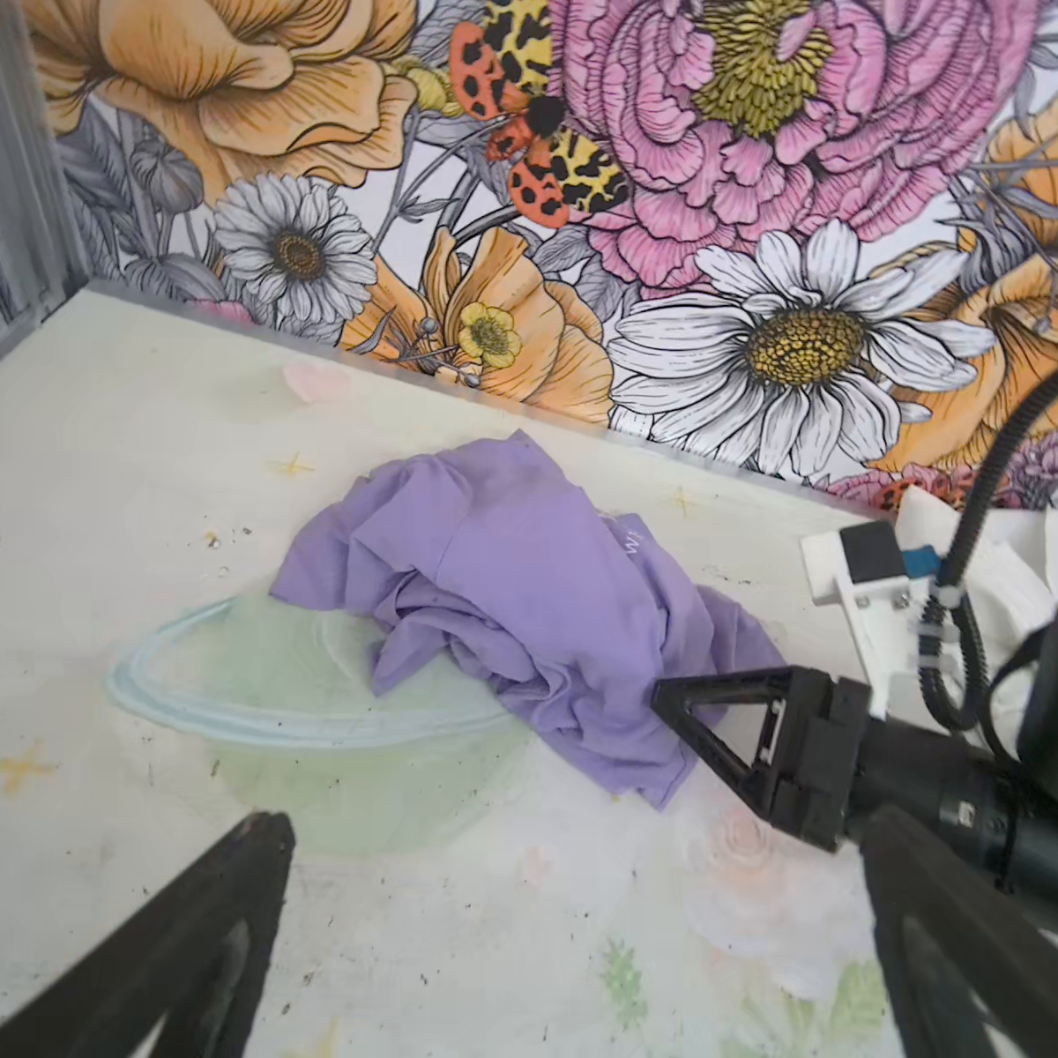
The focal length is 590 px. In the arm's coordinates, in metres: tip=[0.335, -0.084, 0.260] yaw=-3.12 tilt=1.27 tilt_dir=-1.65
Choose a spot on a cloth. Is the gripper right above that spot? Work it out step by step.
Cloth: at (513, 587)
Where the gripper would land: (391, 1046)
Offset right in the picture ~ 0.019 m
Offset up in the picture ~ 0.174 m
Picture right, in the arm's axes = (cos(yaw), sin(yaw)) = (cos(-3.12), sin(-3.12)) = (-1.000, -0.022)
Picture up, in the arm's axes = (-sin(yaw), cos(yaw)) = (0.022, -1.000)
Move = offset right * picture right + offset up * picture up = 0.019 * (-1.000, -0.022) + 0.174 * (0.022, -1.000) = (-0.015, -0.174) m
New position = tip + move = (0.335, -0.084) + (-0.015, -0.174) = (0.320, -0.258) m
Distance to move = sqrt((-0.015)**2 + (-0.174)**2) = 0.175 m
Lined up (within 0.02 m)? 0.175 >= 0.02, so no
